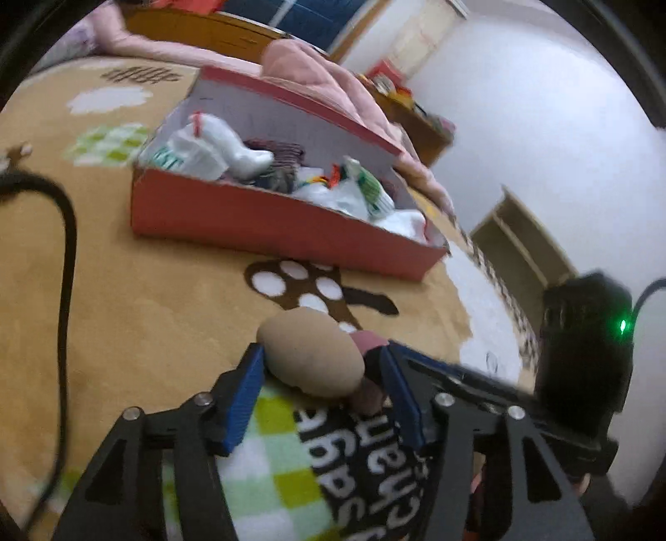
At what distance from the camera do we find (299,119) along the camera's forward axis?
9.50 inches

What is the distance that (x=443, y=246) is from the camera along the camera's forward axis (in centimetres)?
24.3

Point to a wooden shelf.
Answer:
[518,243]

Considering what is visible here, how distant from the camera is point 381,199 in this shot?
22.6 cm

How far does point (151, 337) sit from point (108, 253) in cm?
5.9

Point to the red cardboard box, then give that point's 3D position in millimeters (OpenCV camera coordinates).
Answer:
(270, 221), at (-31, -38, 147)

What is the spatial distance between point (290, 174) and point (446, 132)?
207.0cm

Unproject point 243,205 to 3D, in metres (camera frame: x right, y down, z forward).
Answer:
(-0.044, -0.044, 0.132)

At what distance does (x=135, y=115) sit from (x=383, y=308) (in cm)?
37.6

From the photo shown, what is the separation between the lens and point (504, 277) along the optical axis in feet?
4.05

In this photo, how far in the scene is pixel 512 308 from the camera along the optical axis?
0.48 metres

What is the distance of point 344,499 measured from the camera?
92 mm

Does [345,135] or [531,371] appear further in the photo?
[531,371]

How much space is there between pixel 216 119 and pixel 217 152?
2.9cm

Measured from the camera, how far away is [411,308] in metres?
0.23

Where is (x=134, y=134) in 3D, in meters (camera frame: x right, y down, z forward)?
(-0.199, -0.160, 0.180)

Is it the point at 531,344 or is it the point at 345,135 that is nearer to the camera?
the point at 345,135

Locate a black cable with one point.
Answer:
[69, 249]

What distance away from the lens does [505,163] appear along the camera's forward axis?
4.172ft

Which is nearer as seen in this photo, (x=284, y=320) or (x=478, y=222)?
(x=284, y=320)

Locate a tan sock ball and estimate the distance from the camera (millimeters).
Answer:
(309, 358), 111 millimeters
